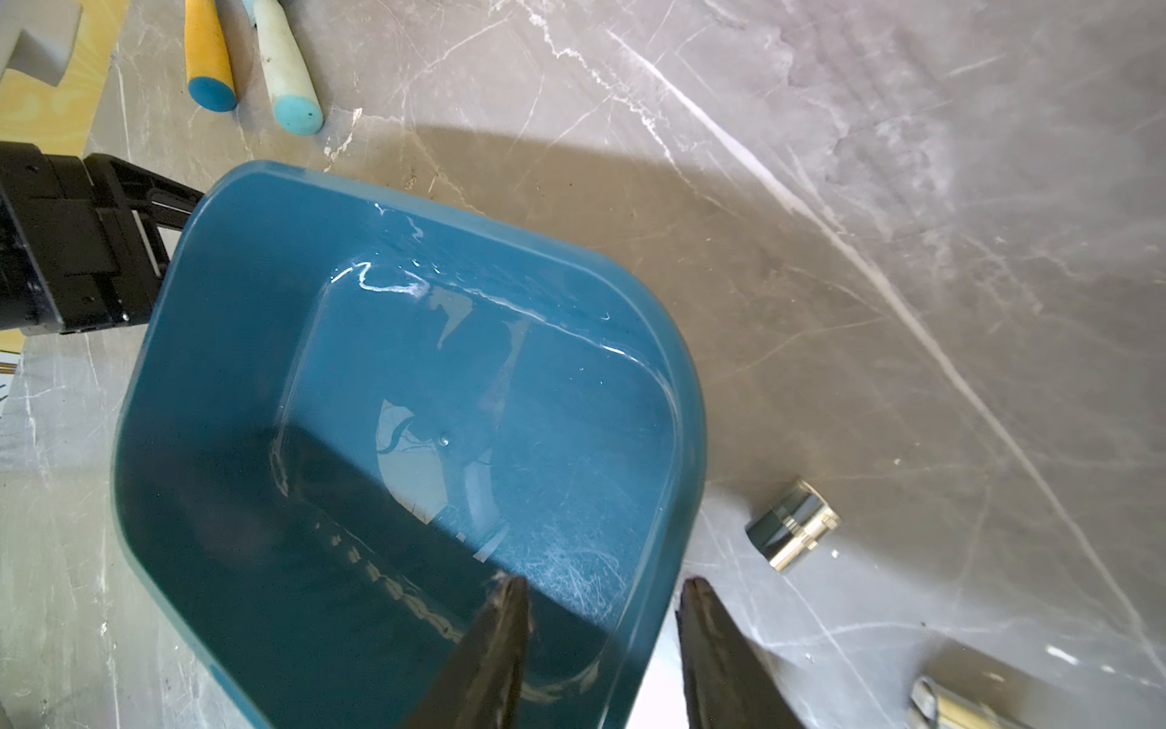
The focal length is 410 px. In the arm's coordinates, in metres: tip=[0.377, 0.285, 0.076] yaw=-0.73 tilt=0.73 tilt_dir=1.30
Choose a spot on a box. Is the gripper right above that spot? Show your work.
Box: pixel (404, 378)
Spot straight below the gripper: (657, 540)
Gap right in the image ≈ -0.125 m
Gap up in the image ≈ 0.064 m
Image right, in the arm's axes = (cos(yaw), sin(yaw)) = (cos(-0.73), sin(-0.73)) = (0.745, -0.667)
Image up, in the arm's axes = (-sin(yaw), cos(yaw)) = (0.667, 0.745)
Move = gap right × image right + gap up × image up = -0.125 × (0.745, -0.667) + 0.064 × (0.667, 0.745) = (-0.050, 0.131) m
New position = tip + move = (0.377, 0.285) + (-0.050, 0.131) = (0.327, 0.416) m
Distance to move = √((-0.050)² + 0.131²) = 0.140 m
Lined up (within 0.02 m)? 0.140 ≥ 0.02, so no
